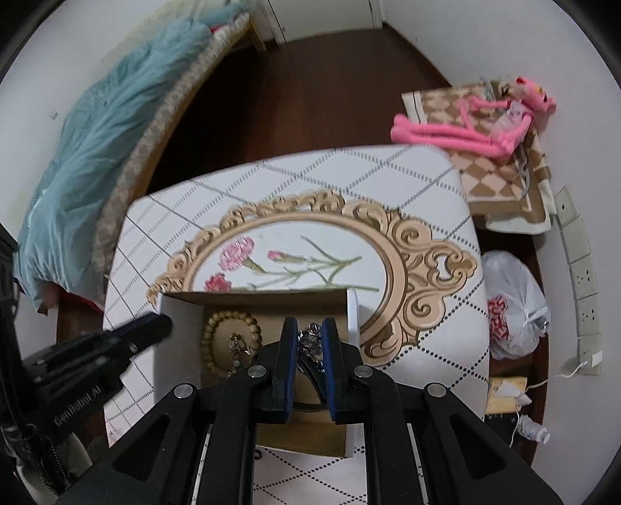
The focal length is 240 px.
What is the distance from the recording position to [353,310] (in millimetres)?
152

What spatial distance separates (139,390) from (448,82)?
150.2cm

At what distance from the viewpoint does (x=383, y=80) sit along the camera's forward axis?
960mm

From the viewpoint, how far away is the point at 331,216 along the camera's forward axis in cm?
25.9

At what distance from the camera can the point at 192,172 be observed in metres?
1.052

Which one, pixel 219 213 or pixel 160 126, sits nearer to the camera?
pixel 219 213

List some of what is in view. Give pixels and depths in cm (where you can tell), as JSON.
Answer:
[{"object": "silver necklace", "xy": [311, 341]}, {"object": "white bag", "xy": [512, 307], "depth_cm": 38.6}, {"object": "open cardboard box", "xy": [179, 334], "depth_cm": 21.5}, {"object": "pink plush toy", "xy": [466, 128], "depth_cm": 48.1}, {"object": "teal blanket", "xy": [101, 128]}, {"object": "wooden bead bracelet", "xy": [231, 342]}]

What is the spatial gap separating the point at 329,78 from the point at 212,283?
1.348 meters

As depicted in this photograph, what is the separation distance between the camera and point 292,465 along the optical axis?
0.185m

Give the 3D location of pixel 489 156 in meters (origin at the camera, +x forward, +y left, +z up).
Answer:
(0.448, -0.476, 0.284)

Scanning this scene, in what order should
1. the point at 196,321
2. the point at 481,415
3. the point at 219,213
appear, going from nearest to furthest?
the point at 481,415, the point at 196,321, the point at 219,213

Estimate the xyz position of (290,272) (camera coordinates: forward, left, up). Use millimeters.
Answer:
(252, 19, -8)

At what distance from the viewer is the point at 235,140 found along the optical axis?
1042 millimetres

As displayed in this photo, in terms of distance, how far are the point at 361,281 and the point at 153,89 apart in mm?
844

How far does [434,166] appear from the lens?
24.5 cm

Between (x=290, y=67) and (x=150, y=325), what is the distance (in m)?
1.742

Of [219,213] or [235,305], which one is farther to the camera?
[219,213]

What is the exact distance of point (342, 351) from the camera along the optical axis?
9.3cm
